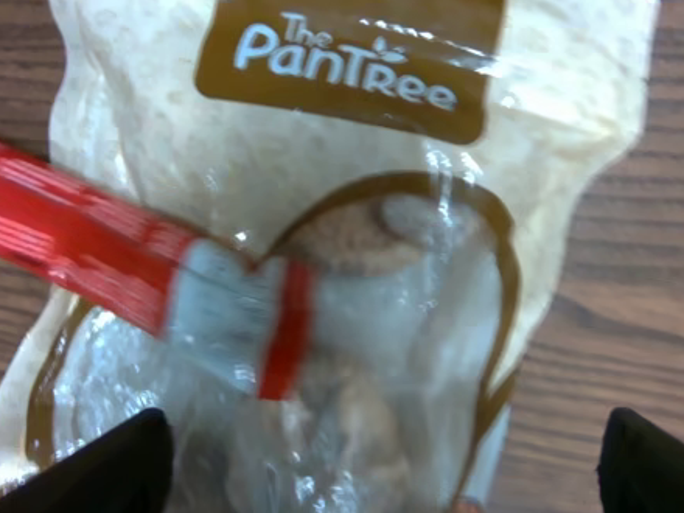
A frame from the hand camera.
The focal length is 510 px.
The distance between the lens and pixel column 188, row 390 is 13.6 cm.
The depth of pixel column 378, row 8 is 12.3 cm.
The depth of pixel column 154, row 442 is 9.0 cm.
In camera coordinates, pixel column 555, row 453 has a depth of 14.7 cm.
